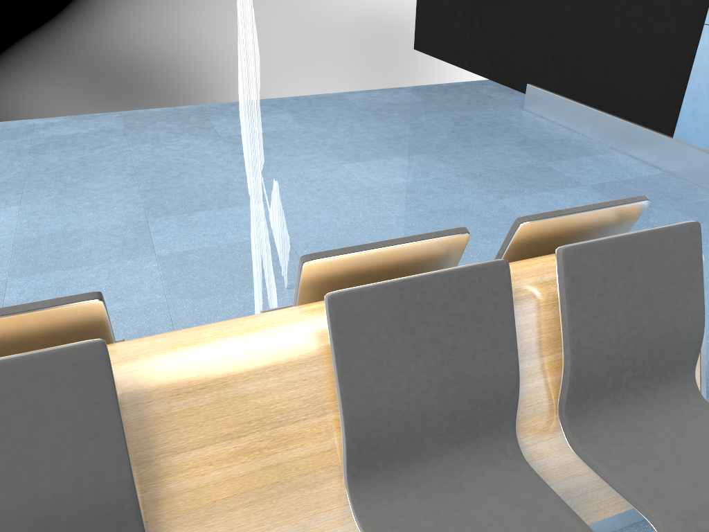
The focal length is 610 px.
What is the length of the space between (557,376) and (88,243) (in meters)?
2.78

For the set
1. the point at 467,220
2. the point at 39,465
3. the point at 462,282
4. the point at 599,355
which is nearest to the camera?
the point at 39,465

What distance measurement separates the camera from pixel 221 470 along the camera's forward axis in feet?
4.68

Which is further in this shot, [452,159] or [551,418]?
[452,159]

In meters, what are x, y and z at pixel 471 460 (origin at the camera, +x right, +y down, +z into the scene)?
(0.31, 0.51, 1.62)

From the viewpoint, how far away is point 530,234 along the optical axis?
182cm

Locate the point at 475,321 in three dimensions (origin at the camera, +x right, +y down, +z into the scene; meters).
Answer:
(0.30, 0.14, 1.54)

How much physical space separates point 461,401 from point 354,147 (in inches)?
146

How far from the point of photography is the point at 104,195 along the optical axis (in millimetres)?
4108

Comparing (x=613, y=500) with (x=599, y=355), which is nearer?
(x=599, y=355)

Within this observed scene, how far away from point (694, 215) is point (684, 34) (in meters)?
1.67

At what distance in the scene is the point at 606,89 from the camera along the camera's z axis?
554 centimetres

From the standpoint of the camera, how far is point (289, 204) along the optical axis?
4027 mm

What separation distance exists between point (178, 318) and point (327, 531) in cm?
158

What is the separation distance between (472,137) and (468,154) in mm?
461

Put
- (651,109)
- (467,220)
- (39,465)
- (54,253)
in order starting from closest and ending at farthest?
(39,465) < (54,253) < (467,220) < (651,109)

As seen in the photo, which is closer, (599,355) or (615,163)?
(599,355)

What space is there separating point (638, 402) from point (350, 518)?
91cm

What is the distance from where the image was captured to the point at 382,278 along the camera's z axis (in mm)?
1727

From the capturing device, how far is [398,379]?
1.48 metres

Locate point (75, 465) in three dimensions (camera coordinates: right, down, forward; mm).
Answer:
(-564, 403, 1244)

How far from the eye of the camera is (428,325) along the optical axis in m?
1.49

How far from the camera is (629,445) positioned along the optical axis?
169 centimetres
